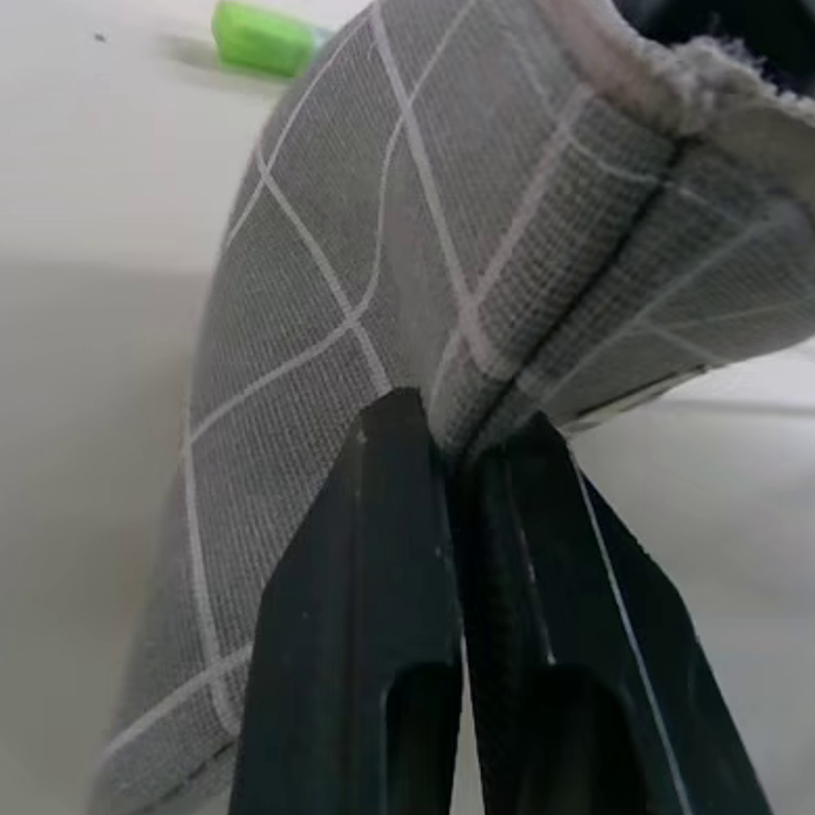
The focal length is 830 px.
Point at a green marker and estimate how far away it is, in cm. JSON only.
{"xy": [260, 38], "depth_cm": 30.7}
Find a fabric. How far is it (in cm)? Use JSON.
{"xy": [515, 210], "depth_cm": 6.7}
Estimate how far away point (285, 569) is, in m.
0.07
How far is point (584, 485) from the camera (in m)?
0.07
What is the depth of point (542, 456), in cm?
6.9
